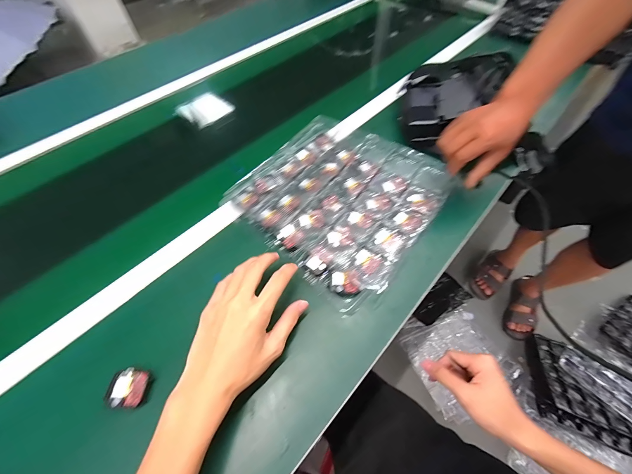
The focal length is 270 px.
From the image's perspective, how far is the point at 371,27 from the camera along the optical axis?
1.198m

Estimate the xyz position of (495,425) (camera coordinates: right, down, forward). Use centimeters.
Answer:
(22.5, 23.7, 34.3)

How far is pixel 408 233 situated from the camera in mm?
399

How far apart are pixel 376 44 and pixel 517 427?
4.881 ft

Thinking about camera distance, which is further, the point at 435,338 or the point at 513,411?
the point at 435,338

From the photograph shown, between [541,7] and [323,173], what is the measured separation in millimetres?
824

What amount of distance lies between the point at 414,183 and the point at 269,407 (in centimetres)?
38.8

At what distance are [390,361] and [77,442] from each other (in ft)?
2.587

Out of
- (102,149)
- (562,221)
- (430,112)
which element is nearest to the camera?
(430,112)

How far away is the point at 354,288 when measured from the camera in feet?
1.226

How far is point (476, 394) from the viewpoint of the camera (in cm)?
36.1

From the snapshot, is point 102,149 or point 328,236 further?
point 102,149

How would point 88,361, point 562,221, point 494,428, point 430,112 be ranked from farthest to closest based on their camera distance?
1. point 562,221
2. point 430,112
3. point 88,361
4. point 494,428

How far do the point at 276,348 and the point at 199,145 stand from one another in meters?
2.654

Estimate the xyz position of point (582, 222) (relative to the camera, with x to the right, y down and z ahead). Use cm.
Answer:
(73.4, -4.0, 75.3)

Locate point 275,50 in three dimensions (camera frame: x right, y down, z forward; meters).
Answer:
(-0.209, -0.945, 1.381)

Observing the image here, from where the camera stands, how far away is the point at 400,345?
0.954m

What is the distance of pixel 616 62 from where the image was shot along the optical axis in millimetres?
667

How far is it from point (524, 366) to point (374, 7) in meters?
1.469

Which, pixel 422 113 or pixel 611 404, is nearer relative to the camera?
pixel 422 113

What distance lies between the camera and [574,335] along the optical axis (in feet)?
3.307

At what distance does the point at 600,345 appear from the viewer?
955mm

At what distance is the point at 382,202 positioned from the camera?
451 mm
